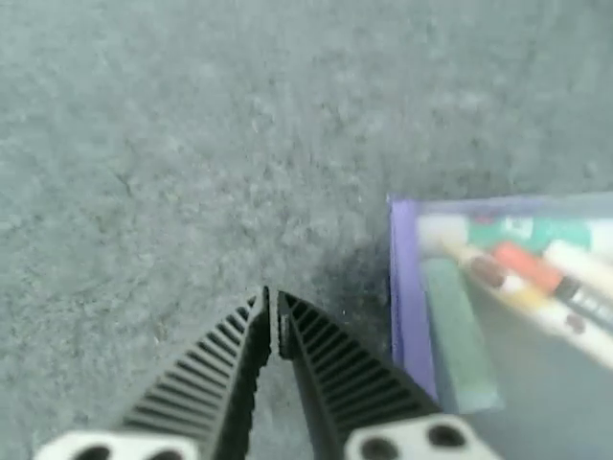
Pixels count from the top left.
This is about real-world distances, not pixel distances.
<question>Say how far point (268, 271) is from point (233, 368). Use a full sentence.</question>
<answer>A straight line from point (268, 271) to point (233, 368) would be 4.4 inches long.</answer>
<question>Straight-line distance, point (284, 207) to point (510, 343)? Use a full sentence.</question>
<answer>Going straight from point (284, 207) to point (510, 343) covers 4.7 inches.</answer>
<question>whether point (233, 368) is farther from the viewer than point (284, 207)
(yes/no)</question>
<answer>No</answer>
<question>Can you estimate how far point (326, 267) is from point (270, 131)? Use a full sentence.</question>
<answer>The actual distance between point (270, 131) and point (326, 267) is close to 3.4 inches.</answer>
<question>So how far away from us is point (268, 271) in this picture? Use a full sentence.</question>
<answer>The distance from the camera to point (268, 271) is 8.1 inches.</answer>
<question>Depth estimate for point (510, 343), please. Use a full sentence.</question>
<answer>The distance between the camera and point (510, 343) comes out to 7.0 inches.</answer>
